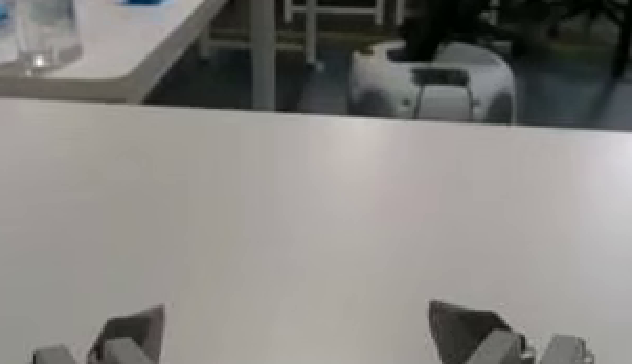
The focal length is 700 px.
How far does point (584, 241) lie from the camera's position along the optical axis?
458 millimetres

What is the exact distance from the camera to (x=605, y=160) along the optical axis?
56.6 cm

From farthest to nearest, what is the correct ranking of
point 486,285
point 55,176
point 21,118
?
point 21,118 → point 55,176 → point 486,285

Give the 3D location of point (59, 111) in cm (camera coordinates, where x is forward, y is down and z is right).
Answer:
(64.1, -6.4, -23.6)

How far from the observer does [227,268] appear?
425 mm

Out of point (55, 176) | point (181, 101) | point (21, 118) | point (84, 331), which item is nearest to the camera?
point (84, 331)

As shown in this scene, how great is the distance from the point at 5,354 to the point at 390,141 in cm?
34.8

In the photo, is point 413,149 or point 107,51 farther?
point 107,51

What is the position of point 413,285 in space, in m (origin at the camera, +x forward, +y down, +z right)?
(0.413, 0.062, 0.058)

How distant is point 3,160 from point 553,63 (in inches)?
120.38

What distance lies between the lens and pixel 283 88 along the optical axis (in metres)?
2.959

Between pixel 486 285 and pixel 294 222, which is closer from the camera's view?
pixel 486 285

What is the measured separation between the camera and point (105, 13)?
3.117 ft

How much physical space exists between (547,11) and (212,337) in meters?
3.763

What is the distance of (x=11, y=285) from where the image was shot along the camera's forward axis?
0.408 meters

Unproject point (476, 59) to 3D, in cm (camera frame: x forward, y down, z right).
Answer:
(241.2, -41.8, 55.1)

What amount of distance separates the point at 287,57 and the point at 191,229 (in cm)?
291.6

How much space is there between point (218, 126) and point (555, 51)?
3.103 metres

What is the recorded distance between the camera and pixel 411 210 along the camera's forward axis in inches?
19.31

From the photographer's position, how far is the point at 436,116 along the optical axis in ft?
7.268

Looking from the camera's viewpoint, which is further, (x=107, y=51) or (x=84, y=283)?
(x=107, y=51)

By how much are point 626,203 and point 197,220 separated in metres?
0.309

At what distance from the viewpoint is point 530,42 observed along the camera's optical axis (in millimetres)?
3459
